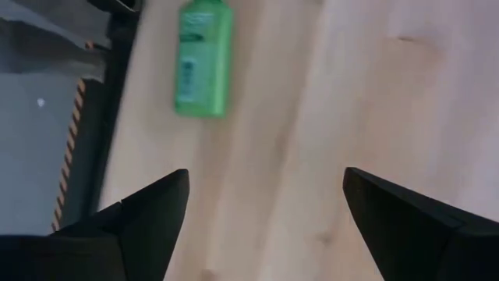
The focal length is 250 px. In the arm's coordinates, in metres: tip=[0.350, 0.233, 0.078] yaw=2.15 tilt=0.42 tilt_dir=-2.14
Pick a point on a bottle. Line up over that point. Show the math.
Bottle: at (204, 58)
Where the gripper would land: (281, 166)
Gap right in the image ≈ -0.049 m
Gap up in the image ≈ 0.074 m
Image right, in the arm's axes = (cos(yaw), sin(yaw)) = (cos(2.15), sin(2.15)) = (-0.547, 0.837)
Image up, in the arm's axes = (-sin(yaw), cos(yaw)) = (-0.837, -0.547)
Move = gap right · image right + gap up · image up = -0.049 · (-0.547, 0.837) + 0.074 · (-0.837, -0.547) = (-0.035, -0.081) m
Target = tip + move = (0.350, 0.233) + (-0.035, -0.081) = (0.315, 0.152) m
Distance to move = √((-0.035)² + (-0.081)²) = 0.088 m
Lined up to begin with (within 0.02 m)? 0.088 ≥ 0.02, so no
